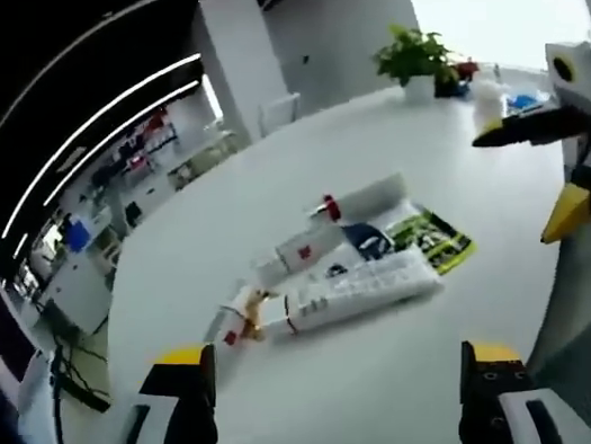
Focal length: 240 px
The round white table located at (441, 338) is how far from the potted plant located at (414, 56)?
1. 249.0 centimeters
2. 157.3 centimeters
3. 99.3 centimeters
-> 3
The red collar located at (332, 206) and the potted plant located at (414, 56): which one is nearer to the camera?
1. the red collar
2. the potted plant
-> 1
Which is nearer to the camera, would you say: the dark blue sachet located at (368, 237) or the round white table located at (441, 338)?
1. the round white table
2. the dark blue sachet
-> 1
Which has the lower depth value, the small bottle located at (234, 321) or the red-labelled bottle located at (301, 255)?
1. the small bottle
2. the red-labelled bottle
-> 1
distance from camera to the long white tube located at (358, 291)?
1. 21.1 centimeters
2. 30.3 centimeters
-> 1
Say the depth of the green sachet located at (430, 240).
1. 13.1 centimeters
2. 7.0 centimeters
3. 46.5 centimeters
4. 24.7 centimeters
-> 4
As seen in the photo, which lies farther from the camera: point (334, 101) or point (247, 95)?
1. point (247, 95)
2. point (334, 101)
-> 2
